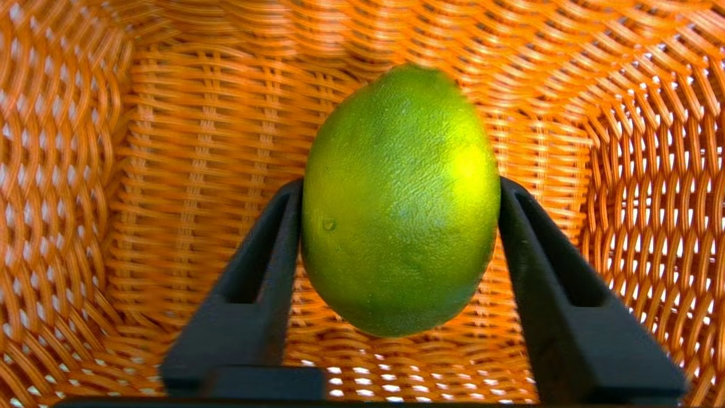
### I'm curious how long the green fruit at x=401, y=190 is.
8.1 cm

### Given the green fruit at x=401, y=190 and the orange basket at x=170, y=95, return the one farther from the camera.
The orange basket

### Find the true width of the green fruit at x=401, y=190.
5.7 cm

